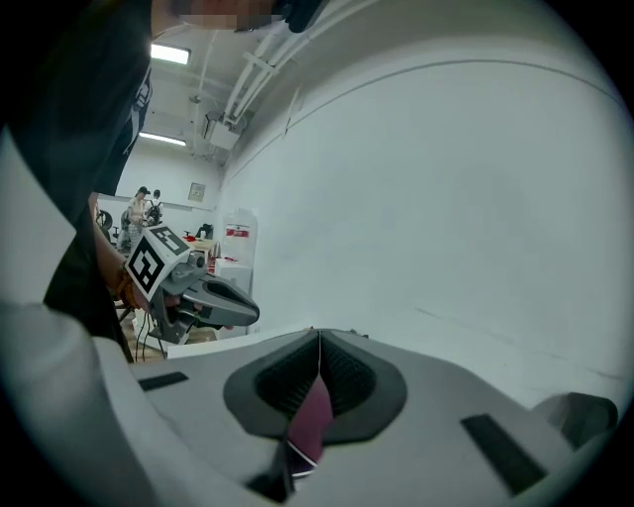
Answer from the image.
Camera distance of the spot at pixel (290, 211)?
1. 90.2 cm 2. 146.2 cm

1.

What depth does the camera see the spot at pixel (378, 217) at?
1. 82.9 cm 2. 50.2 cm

2.

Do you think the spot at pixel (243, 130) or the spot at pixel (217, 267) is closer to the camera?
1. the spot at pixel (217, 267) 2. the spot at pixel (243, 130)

1.

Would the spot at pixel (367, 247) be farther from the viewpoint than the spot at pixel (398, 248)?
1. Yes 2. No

1.

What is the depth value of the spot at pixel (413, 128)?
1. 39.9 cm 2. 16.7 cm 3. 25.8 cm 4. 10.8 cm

1.

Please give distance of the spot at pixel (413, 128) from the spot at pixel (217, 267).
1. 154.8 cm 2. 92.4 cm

1.

